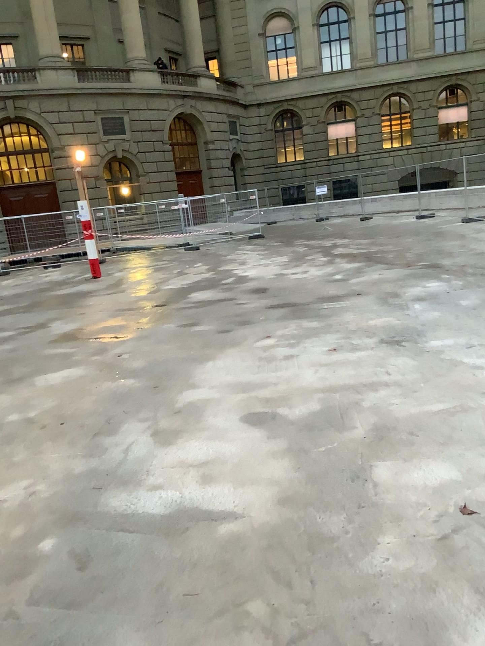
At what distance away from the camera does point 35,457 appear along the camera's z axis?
3447 mm

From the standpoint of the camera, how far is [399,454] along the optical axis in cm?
289

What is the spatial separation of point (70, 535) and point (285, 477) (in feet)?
3.63

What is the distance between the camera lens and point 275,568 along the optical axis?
2199mm

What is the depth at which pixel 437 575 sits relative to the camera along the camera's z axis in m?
2.04

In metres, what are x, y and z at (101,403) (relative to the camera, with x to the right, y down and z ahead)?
(-1.09, 0.69, 4.18)

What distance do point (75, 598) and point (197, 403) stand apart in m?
1.89

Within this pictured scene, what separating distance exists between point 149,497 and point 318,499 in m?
0.89

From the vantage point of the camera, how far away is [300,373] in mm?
4336

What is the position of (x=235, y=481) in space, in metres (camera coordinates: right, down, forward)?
(-0.03, 0.89, 2.86)

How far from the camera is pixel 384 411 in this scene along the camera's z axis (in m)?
3.43

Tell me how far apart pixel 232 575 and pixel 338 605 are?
45 centimetres

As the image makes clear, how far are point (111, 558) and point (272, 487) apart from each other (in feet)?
2.80

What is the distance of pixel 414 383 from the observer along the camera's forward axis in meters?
3.82

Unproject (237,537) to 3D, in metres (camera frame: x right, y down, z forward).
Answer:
(-0.02, 1.00, 2.42)

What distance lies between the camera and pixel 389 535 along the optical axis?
2.29m

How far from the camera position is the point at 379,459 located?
2.87 metres
